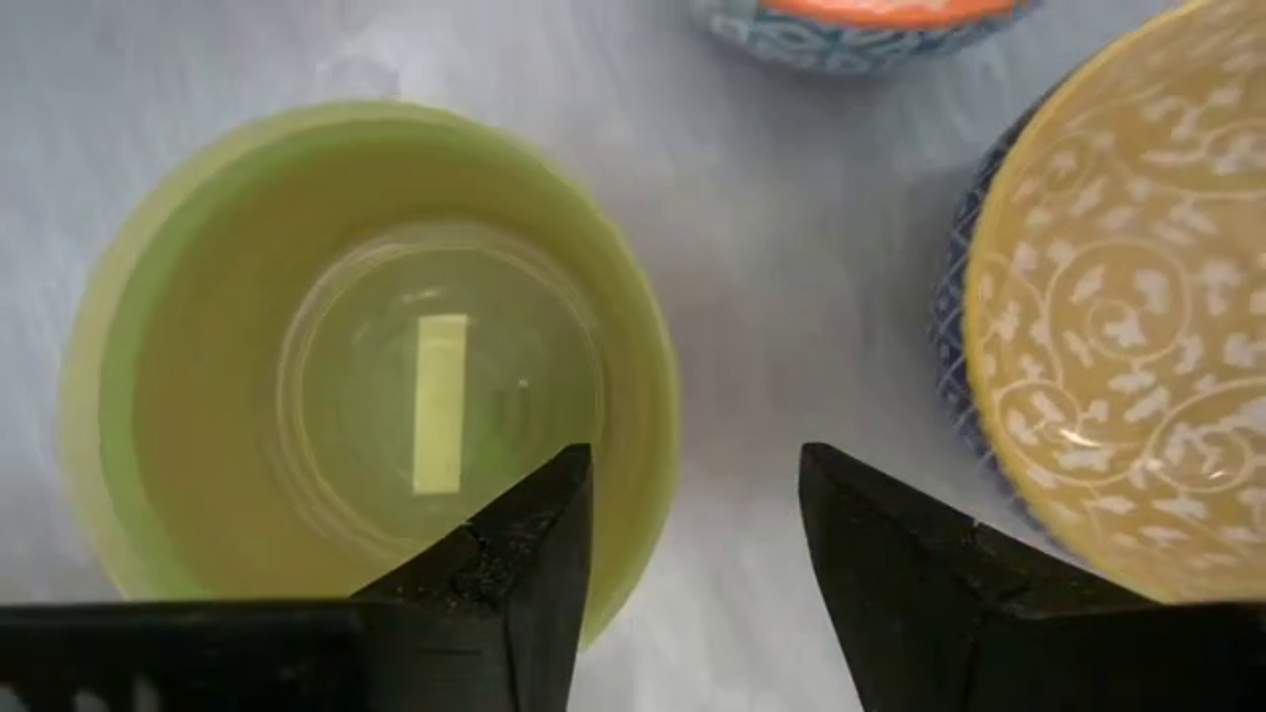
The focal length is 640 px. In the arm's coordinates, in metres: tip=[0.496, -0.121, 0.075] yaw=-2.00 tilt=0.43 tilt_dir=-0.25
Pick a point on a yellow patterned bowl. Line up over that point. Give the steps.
Yellow patterned bowl: pixel (1118, 327)
Where the gripper would land: (696, 449)
Gap right in the picture ≈ 0.108 m
Gap up in the picture ≈ 0.032 m
Picture right, in the arm's axes = (cos(yaw), sin(yaw)) = (cos(-2.00), sin(-2.00)) = (-0.416, -0.909)
Picture up, in the arm's axes = (-sin(yaw), cos(yaw)) = (0.909, -0.416)
Move = gap right · picture right + gap up · picture up = 0.108 · (-0.416, -0.909) + 0.032 · (0.909, -0.416) = (-0.016, -0.111) m
Goal = tip + move = (0.496, -0.121) + (-0.016, -0.111) = (0.480, -0.232) m
Distance to move = √((-0.016)² + (-0.111)²) = 0.112 m
Lined up before the move (within 0.02 m)? 0.112 ≥ 0.02, so no
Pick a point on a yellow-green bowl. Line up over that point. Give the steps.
Yellow-green bowl: pixel (366, 366)
Where the gripper would land: (696, 449)
Gap right in the picture ≈ -0.083 m
Gap up in the picture ≈ 0.021 m
Picture right, in the arm's axes = (cos(yaw), sin(yaw)) = (cos(-2.00), sin(-2.00)) = (-0.416, -0.909)
Picture up, in the arm's axes = (-sin(yaw), cos(yaw)) = (0.909, -0.416)
Move = gap right · picture right + gap up · picture up = -0.083 · (-0.416, -0.909) + 0.021 · (0.909, -0.416) = (0.054, 0.067) m
Goal = tip + move = (0.496, -0.121) + (0.054, 0.067) = (0.550, -0.054) m
Distance to move = √(0.054² + 0.067²) = 0.086 m
Lined up before the move (within 0.02 m)? 0.086 ≥ 0.02, so no
